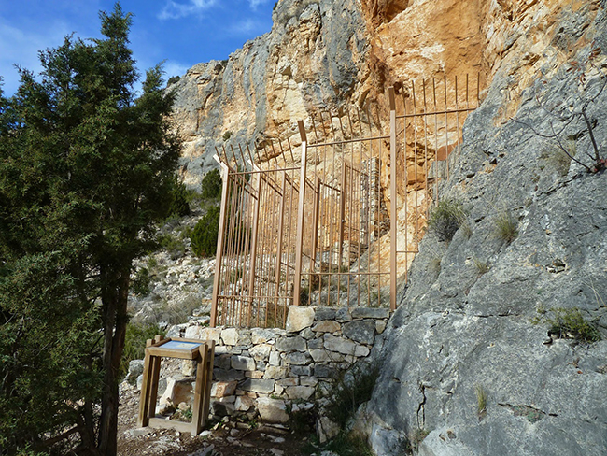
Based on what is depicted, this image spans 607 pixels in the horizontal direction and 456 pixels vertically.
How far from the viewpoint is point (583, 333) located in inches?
91.0

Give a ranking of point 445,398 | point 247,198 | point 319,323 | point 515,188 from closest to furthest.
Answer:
point 445,398 < point 515,188 < point 319,323 < point 247,198

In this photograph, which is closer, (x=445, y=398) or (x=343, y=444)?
(x=445, y=398)

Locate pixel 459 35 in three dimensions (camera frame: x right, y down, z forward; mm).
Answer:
(2848, -3511, 7039)

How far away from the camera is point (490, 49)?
20.3ft

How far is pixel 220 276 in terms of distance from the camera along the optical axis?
6.06 meters

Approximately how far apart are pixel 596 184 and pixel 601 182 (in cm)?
4

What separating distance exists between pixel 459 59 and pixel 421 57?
0.71m

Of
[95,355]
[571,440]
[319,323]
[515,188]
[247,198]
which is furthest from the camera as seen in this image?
[247,198]

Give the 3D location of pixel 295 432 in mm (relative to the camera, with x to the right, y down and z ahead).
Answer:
(-94, 2418, 4582)

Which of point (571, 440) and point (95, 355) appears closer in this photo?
point (571, 440)

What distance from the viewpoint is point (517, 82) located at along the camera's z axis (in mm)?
4406

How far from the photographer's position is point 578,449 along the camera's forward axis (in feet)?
6.61

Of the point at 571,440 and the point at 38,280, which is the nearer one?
the point at 571,440

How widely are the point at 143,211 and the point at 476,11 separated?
654 cm

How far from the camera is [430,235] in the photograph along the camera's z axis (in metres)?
4.39

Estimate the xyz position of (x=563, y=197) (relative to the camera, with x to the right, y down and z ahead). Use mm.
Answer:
(1935, -226, 2877)

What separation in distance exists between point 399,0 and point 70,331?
337 inches

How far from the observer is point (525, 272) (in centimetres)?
285

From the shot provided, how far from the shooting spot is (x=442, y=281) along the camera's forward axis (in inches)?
141

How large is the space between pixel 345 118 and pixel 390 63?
4.75 metres

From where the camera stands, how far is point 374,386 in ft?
12.3

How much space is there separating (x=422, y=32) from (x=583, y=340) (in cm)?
676
